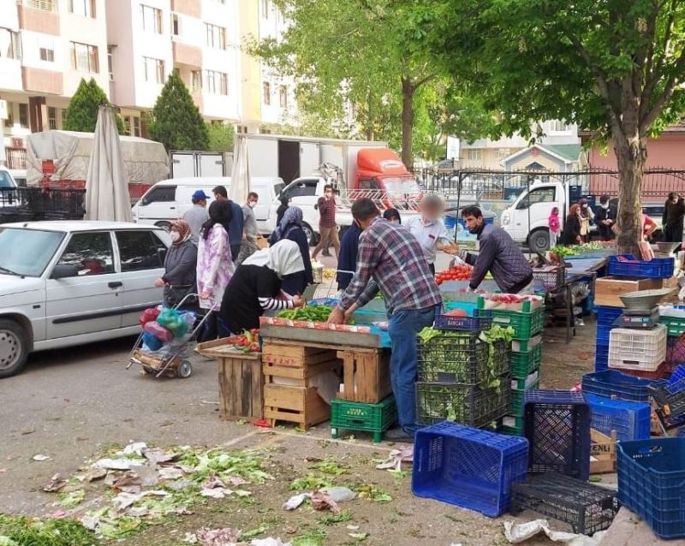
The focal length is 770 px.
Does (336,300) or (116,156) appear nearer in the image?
(336,300)

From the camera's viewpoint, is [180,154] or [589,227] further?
[180,154]

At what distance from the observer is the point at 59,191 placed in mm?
20047

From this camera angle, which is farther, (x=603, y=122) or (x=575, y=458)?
(x=603, y=122)

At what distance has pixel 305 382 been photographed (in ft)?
22.7

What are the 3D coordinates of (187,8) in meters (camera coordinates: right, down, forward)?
(-9.72, -16.66, 48.62)

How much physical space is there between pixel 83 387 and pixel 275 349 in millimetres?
2759

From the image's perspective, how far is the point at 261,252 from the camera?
8055 mm

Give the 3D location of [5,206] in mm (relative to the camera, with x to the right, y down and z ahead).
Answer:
(-9027, -1778, 20719)

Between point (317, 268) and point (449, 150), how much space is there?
22.4 meters

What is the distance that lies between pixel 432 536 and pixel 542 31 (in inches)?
355

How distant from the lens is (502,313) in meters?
6.68

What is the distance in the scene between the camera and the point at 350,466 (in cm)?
604

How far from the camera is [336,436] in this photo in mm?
6738

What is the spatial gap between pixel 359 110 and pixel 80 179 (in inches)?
687

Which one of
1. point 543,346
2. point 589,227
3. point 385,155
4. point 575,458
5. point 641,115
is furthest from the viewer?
point 385,155

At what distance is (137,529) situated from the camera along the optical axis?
16.3ft

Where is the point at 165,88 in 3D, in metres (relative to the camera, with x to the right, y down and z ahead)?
(-9.72, -10.14, 42.50)

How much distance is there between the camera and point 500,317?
6.72 meters

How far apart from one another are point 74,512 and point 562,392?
3687 millimetres

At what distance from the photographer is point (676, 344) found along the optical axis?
7.84 m

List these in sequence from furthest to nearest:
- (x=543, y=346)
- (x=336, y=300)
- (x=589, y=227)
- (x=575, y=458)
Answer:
(x=589, y=227) → (x=543, y=346) → (x=336, y=300) → (x=575, y=458)

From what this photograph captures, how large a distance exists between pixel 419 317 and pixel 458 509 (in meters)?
1.66
